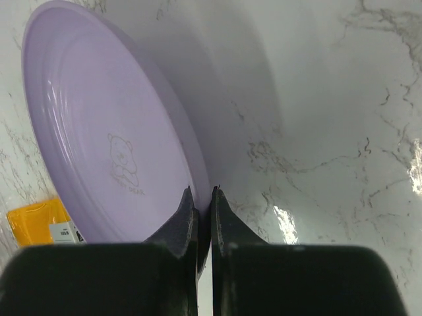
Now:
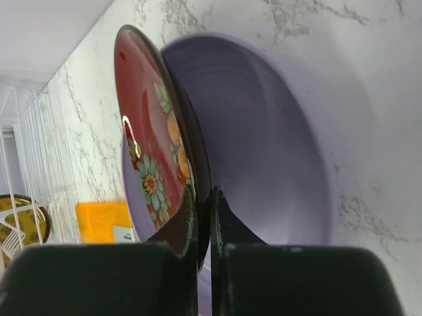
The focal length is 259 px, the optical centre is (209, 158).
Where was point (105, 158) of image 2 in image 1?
[28, 156]
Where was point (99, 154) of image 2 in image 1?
[21, 152]
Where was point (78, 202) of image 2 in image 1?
[8, 211]
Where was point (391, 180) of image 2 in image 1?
[286, 119]
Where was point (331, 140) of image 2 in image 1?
[232, 91]
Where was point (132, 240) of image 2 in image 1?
[71, 235]
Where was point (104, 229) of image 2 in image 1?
[42, 232]
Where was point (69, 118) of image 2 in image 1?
out of view
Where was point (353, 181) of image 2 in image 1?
[256, 126]
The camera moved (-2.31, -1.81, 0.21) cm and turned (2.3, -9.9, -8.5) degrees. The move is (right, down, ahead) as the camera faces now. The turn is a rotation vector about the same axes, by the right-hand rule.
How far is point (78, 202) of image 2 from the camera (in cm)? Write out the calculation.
Match in image 1: (8, 211)
Lens distortion: small
Without the rotation = (8, 211) rotated by (-2.3, 9.9, 8.5) degrees = (65, 191)
Parallax in x = 65 − 78 = -13 px
Pixels from centre = 65 − 209 = -144 px
Depth = (focal length × move right − pixels from centre × move ahead) / parallax = (259 × (-2.31) − (-144) × 0.21) / (-13) = (-598.29 − (-30.24)) / (-13) = -568.05 / (-13) = 43.7 cm
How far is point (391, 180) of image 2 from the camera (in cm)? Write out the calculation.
Match in image 1: (286, 119)
Lens distortion: small
Without the rotation = (286, 119) rotated by (-2.3, 9.9, 8.5) degrees = (342, 143)
Parallax in x = 342 − 391 = -49 px
Pixels from centre = 342 − 209 = 133 px
Depth = (focal length × move right − pixels from centre × move ahead) / parallax = (259 × (-2.31) − 133 × 0.21) / (-49) = (-598.29 − 27.93) / (-49) = -626.22 / (-49) = 12.8 cm
